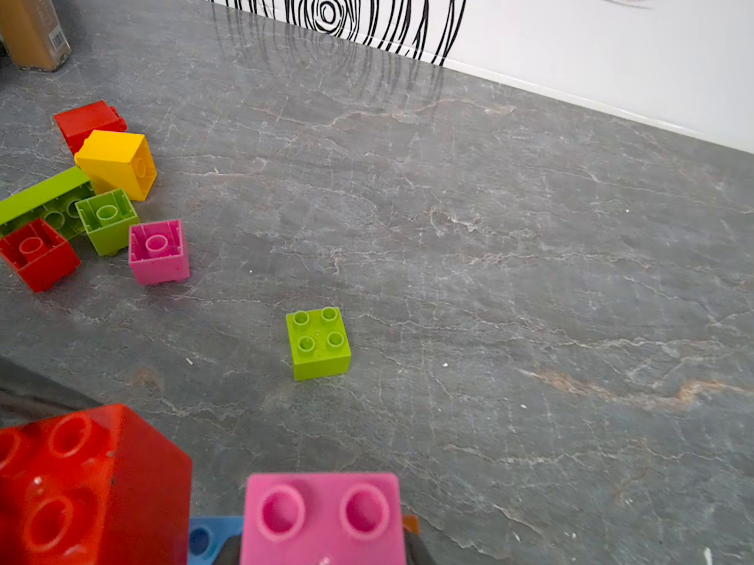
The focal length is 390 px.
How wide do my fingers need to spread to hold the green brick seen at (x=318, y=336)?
0.031m
